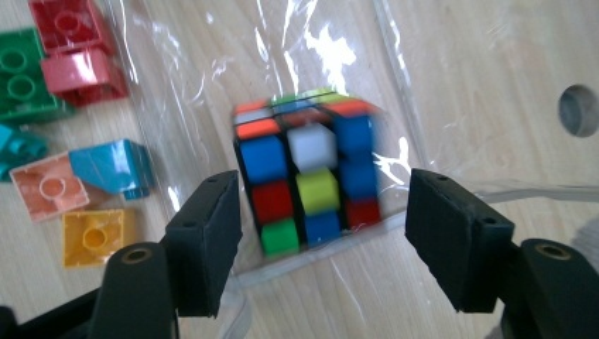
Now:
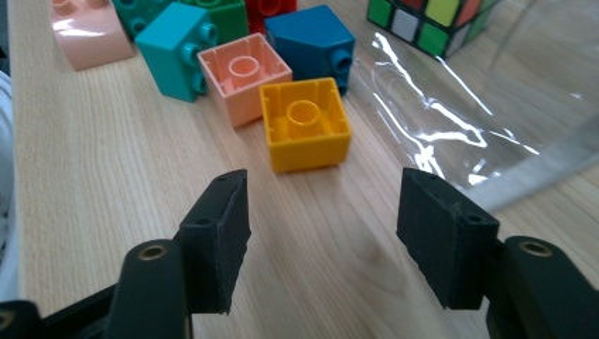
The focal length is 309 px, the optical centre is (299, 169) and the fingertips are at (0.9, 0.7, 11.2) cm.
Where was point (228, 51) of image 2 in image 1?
[38, 171]
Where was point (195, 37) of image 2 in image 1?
[5, 156]
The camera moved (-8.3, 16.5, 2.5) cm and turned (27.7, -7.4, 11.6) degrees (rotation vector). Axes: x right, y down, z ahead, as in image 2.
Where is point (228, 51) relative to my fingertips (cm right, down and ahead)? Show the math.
Match in image 1: (38, 171)
Lens distortion: small
Without the rotation = (38, 171) rotated by (-27.7, 7.4, -11.6) degrees = (85, 380)
Disparity in y = 380 - 51 = 329 px
Pixels from centre = 380 - 169 = 211 px
Depth = (focal length * move down - pixels from centre * move ahead) / disparity = (309 * 16.5 - 211 * 2.5) / 329 = (5098.5 - 527.5) / 329 = 4571 / 329 = 13.9 cm
Right of the camera = (x - centre x) * depth / focal length = (228 - 299) * 13.9 / 309 = -3.2 cm
Down from the camera = (y - centre y) * depth / focal length = (51 - 169) * 13.9 / 309 = -5.3 cm
From the fingertips = (right, down, depth) - fingertips = (-3.2, -5.3, 13.9) - (0.9, 0.7, 11.2) = (-4.1, -6.0, 2.7) cm
Between the fingers? no
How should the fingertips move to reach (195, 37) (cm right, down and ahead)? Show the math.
Match in image 1: (5, 156)
Lens distortion: small
Without the rotation = (5, 156) rotated by (-27.7, 7.4, -11.6) degrees = (56, 368)
Disparity in y = 368 - 37 = 331 px
Pixels from centre = 368 - 169 = 199 px
Depth = (focal length * move down - pixels from centre * move ahead) / disparity = (309 * 16.5 - 199 * 2.5) / 331 = (5098.5 - 497.5) / 331 = 4601 / 331 = 13.9 cm
Right of the camera = (x - centre x) * depth / focal length = (195 - 299) * 13.9 / 309 = -4.7 cm
Down from the camera = (y - centre y) * depth / focal length = (37 - 169) * 13.9 / 309 = -5.9 cm
From the fingertips = (right, down, depth) - fingertips = (-4.7, -5.9, 13.9) - (0.9, 0.7, 11.2) = (-5.6, -6.6, 2.7) cm
Between the fingers? no
